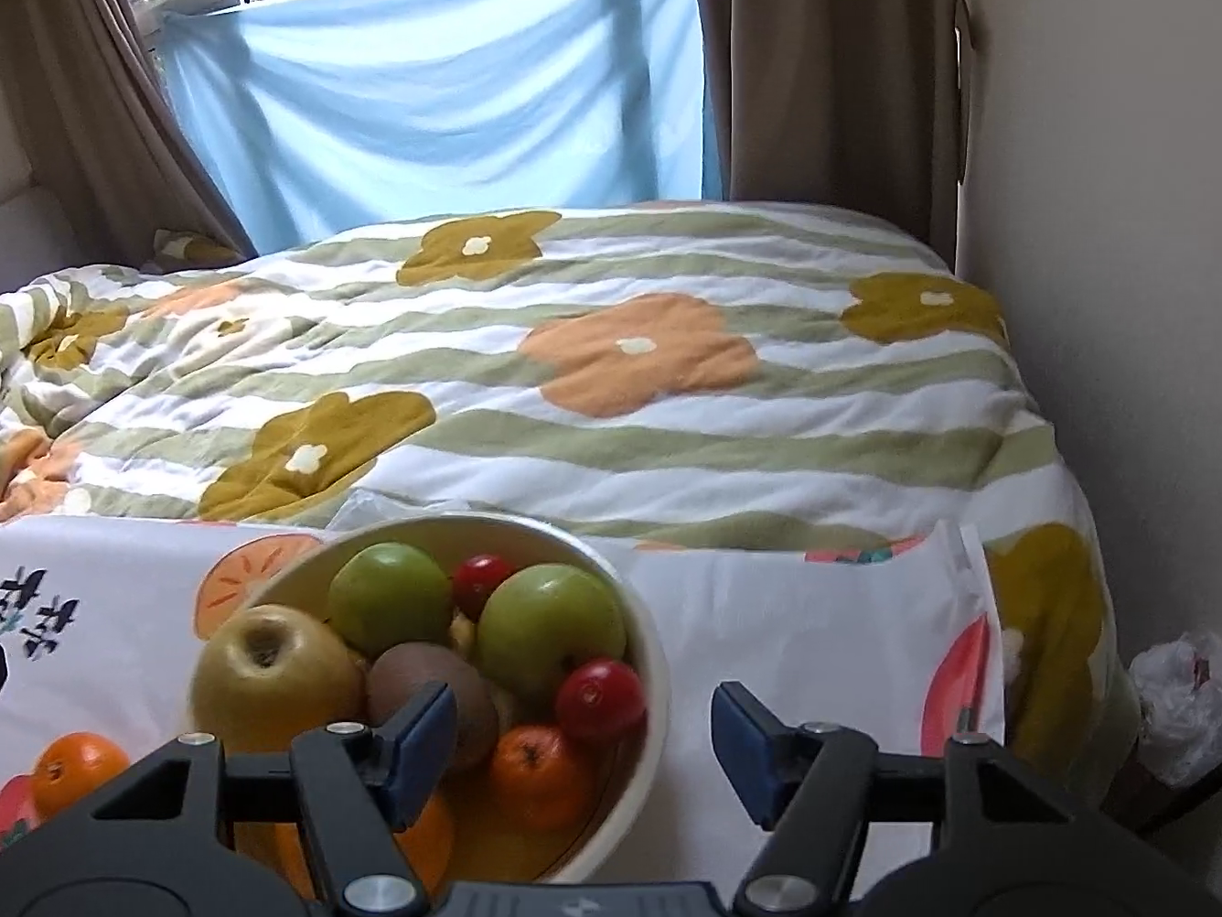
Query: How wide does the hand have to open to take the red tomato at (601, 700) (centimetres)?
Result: 3.1 cm.
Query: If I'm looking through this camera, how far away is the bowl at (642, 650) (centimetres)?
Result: 25.1 cm.
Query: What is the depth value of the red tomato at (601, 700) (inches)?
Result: 8.9 in.
